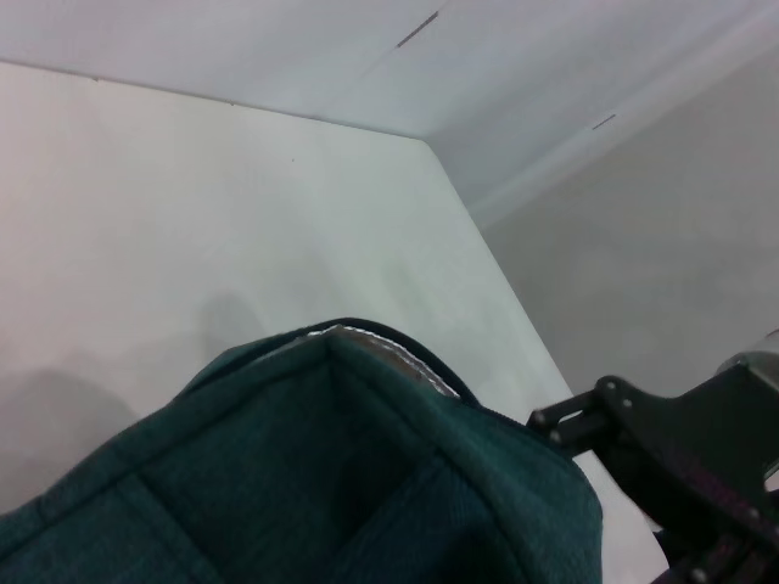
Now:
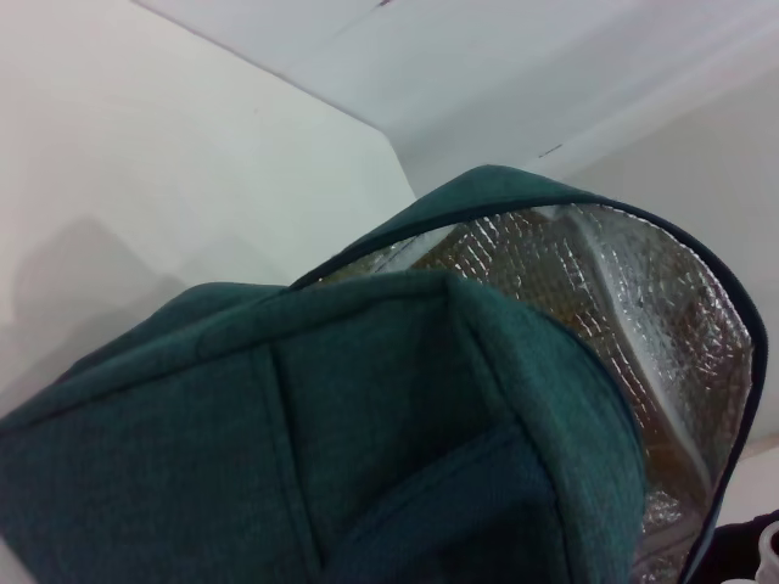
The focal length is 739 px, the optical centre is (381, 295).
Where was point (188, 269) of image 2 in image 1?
[231, 327]
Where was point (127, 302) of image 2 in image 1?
[180, 368]
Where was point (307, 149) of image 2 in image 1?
[342, 180]
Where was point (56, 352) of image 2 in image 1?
[126, 422]
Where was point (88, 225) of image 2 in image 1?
[145, 310]
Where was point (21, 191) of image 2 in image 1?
[91, 295]
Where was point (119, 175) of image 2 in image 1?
[169, 258]
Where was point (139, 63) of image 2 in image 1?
[181, 149]
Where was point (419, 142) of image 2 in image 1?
[460, 140]
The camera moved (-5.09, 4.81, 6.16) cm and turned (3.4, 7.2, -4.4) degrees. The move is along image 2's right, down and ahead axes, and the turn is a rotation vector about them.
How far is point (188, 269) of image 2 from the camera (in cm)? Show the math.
Same point in image 1: (231, 327)
Lens distortion: small
Corrected for the turn = (231, 327) rotated by (-3.4, -7.2, 4.4) degrees = (127, 357)
Disparity in y = 357 − 269 = 88 px
Pixels from centre = 357 − 295 = 62 px
Depth = (focal length × move down − pixels from centre × move ahead) ÷ disparity = (739 × 4.81 − 62 × 6.16) ÷ 88 = (3554.59 − 381.92) ÷ 88 = 3172.67 ÷ 88 = 36.1 cm
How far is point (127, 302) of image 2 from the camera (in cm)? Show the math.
Same point in image 1: (180, 368)
Lens distortion: small
Corrected for the turn = (180, 368) rotated by (-3.4, -7.2, 4.4) degrees = (67, 397)
Disparity in y = 397 − 302 = 95 px
Pixels from centre = 397 − 295 = 102 px
Depth = (focal length × move down − pixels from centre × move ahead) ÷ disparity = (739 × 4.81 − 102 × 6.16) ÷ 95 = (3554.59 − 628.32) ÷ 95 = 2926.27 ÷ 95 = 30.8 cm
